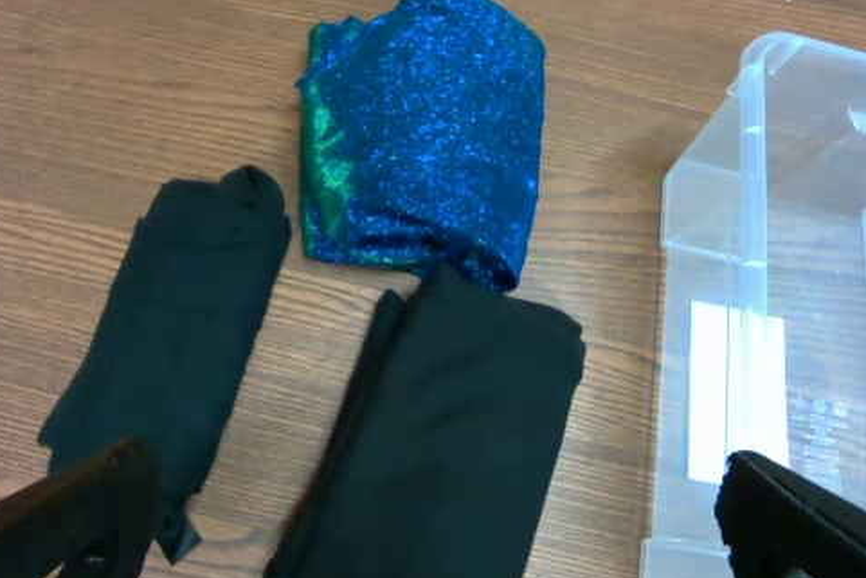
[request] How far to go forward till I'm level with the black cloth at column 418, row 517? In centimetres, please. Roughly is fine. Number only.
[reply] 15
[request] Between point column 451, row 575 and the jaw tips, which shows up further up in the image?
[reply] the jaw tips
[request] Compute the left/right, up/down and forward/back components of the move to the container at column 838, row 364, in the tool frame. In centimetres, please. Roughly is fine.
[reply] 30 right; 18 down; 28 forward
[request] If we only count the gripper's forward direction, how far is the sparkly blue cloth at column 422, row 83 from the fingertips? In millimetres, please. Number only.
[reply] 320
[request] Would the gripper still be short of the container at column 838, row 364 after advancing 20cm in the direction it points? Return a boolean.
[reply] true
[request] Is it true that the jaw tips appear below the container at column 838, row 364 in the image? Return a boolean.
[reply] true
